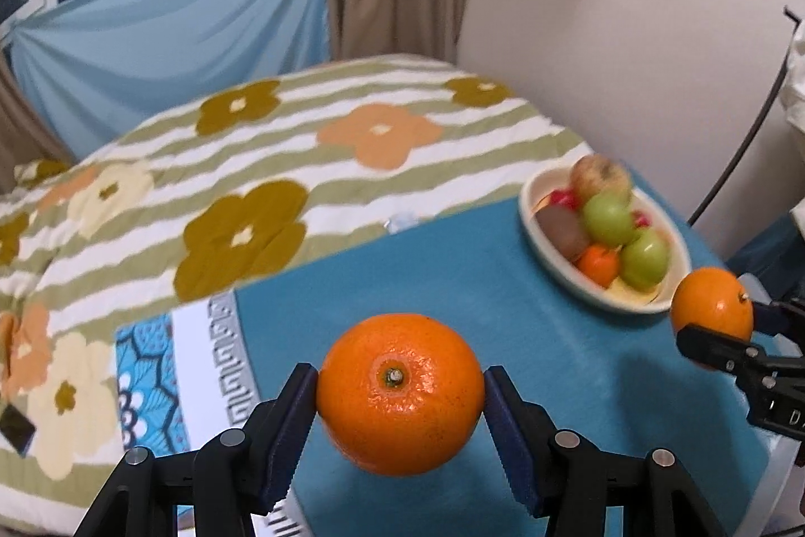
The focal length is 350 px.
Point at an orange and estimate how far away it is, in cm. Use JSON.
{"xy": [401, 384], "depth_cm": 9.3}
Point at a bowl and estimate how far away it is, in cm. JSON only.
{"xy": [548, 180], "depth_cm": 34.0}
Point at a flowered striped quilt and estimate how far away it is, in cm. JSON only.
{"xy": [264, 178], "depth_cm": 64.0}
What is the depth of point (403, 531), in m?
0.17
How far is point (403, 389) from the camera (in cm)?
9.2
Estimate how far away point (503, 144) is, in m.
0.74
